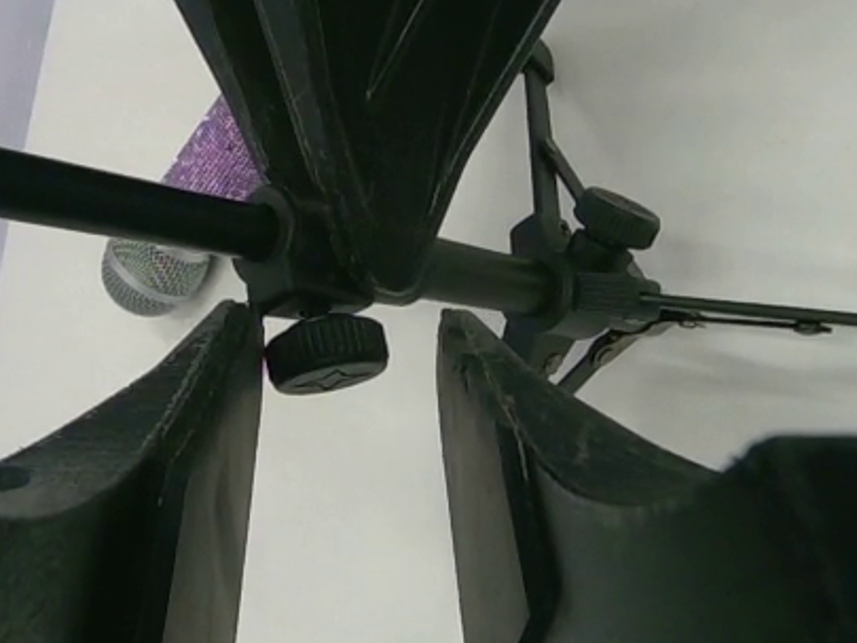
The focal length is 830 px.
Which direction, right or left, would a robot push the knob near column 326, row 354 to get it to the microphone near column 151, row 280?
Left
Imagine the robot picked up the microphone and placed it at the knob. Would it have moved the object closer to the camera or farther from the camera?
Closer
